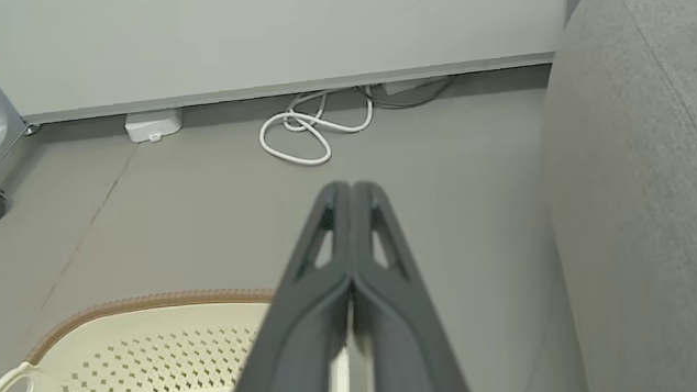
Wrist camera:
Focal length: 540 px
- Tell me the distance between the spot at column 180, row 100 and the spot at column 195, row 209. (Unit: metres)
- 0.206 m
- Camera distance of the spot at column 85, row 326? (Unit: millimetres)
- 494 mm
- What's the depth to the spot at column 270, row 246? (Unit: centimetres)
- 72.3 cm
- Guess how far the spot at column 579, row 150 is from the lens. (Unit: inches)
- 15.6 in
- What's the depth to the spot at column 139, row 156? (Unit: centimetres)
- 91.7 cm
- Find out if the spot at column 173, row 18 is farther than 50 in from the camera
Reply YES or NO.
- NO
